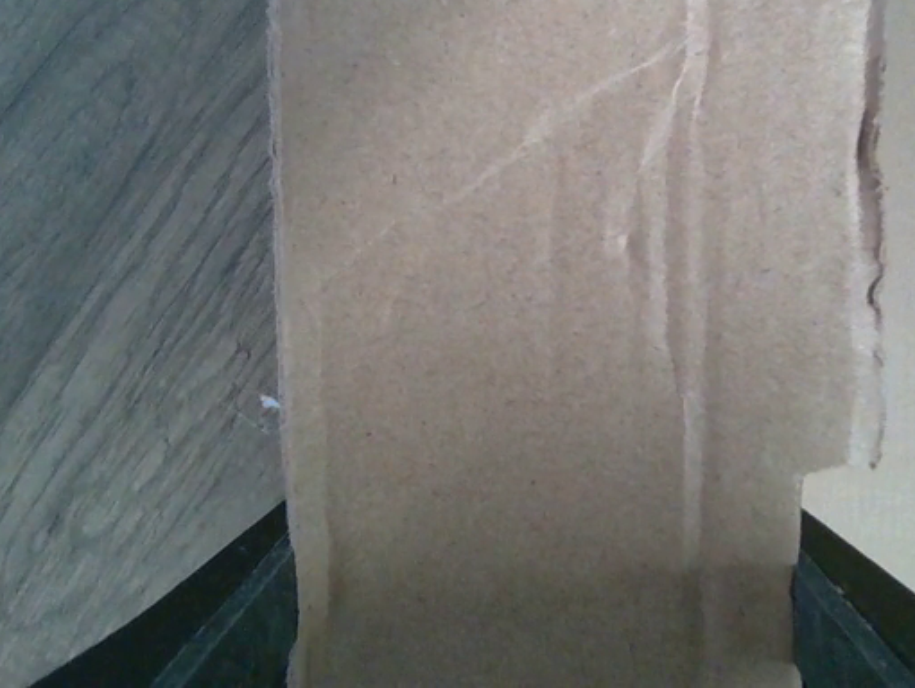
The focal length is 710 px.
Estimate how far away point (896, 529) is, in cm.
25.3
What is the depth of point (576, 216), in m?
0.07
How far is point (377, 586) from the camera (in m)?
0.07
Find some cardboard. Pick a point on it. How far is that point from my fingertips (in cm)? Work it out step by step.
Where the fingertips would meet: at (533, 519), depth ≈ 9.5 cm
Cardboard: at (576, 184), depth ≈ 6.8 cm
Ahead = object depth − fingertip depth = 6.8 − 9.5 = -2.7 cm
Right of the fingertips ≈ 0.4 cm
Down from the fingertips ≈ -4.2 cm
Total distance = √(ahead² + right² + down²) = √((-2.7)² + 0.4² + (-4.2)²) = 5.0 cm
